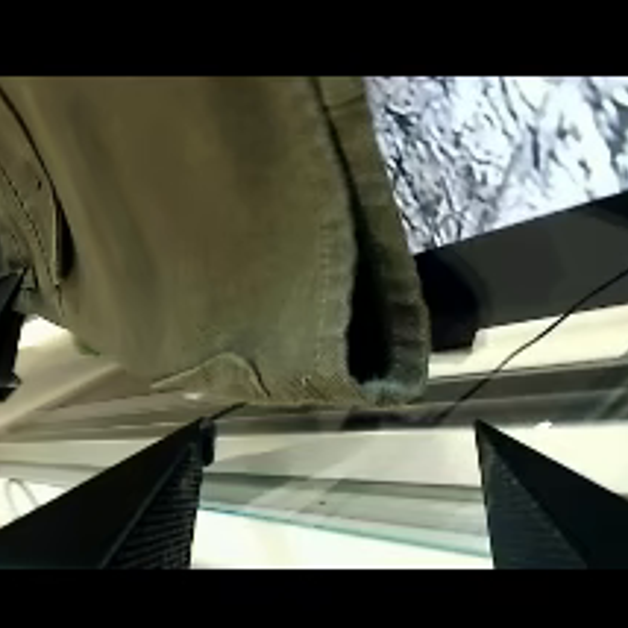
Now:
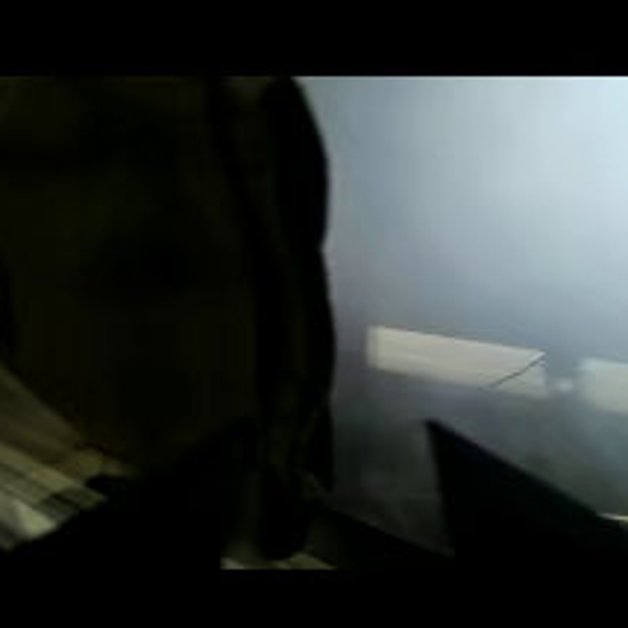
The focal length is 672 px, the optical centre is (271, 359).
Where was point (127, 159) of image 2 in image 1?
out of view
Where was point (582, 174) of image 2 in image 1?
out of view
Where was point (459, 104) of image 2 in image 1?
out of view
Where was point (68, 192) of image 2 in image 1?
out of view
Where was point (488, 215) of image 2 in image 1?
out of view
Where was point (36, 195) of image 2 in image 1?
out of view
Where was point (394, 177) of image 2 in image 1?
out of view
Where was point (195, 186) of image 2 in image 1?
out of view
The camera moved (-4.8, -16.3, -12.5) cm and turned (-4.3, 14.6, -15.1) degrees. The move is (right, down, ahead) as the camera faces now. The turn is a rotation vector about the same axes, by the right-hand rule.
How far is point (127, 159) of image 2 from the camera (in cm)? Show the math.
In image 1: out of view, so can't triangulate
Depth by eye ≈ 35.9 cm
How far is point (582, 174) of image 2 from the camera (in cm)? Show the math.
In image 1: out of view, so can't triangulate
Depth by eye ≈ 24.6 cm
